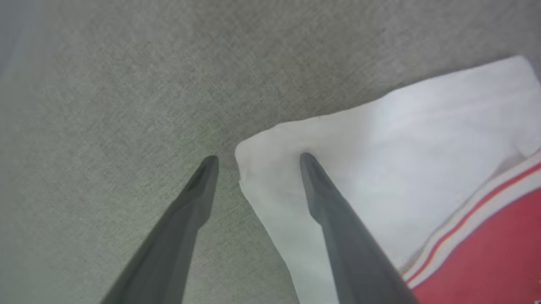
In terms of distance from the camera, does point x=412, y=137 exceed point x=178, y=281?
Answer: Yep
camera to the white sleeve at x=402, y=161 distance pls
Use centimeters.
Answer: 10.2 centimetres
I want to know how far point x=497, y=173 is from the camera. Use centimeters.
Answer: 10.2 centimetres
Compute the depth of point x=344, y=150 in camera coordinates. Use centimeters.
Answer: 10.5 centimetres
